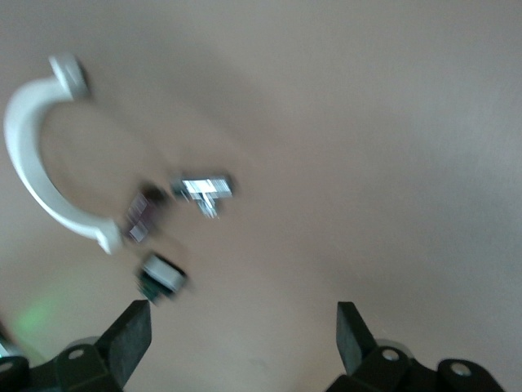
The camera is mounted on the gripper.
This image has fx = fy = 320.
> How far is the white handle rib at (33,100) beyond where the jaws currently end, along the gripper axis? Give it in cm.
Approx. 14.9 cm.
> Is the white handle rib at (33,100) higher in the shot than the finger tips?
Yes.
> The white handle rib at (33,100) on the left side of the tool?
Yes.
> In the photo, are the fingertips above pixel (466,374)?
Yes.
